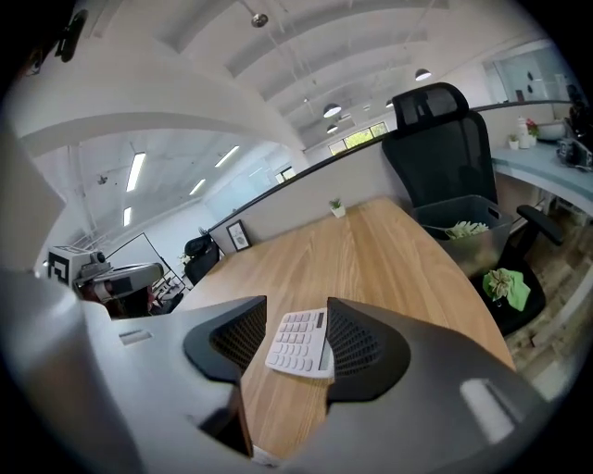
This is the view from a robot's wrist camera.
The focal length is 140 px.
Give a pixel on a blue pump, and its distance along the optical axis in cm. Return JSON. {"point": null, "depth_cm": null}
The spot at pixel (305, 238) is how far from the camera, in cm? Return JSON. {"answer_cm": 63.9}
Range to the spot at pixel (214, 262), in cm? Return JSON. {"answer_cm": 122.3}
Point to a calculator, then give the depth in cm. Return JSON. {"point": [299, 343], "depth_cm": 21.5}
